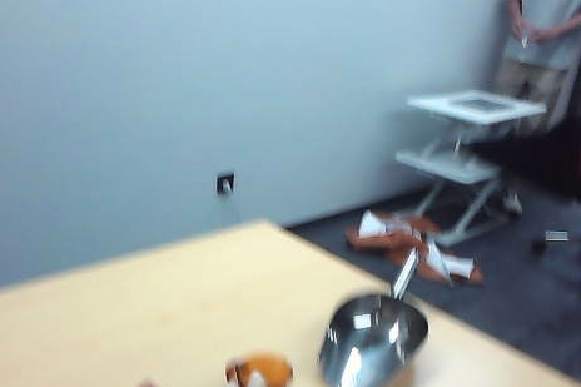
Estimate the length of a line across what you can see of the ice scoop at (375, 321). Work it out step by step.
Actual span ≈ 11.3 cm
Opposite edges: (354, 296), (409, 361)
Span in pixels = √((409 - 354)² + (361 - 296)²) = 85 px
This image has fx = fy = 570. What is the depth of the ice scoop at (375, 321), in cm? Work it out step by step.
Distance from the camera = focal length · actual span / span in pixels = 570 · 11.3 / 85 = 75.8 cm
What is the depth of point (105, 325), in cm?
73.9
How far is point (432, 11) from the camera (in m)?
2.877
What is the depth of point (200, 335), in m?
0.735
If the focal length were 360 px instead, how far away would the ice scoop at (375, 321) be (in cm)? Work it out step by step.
Distance from the camera = focal length · actual span / span in pixels = 360 · 11.3 / 85 = 47.9 cm
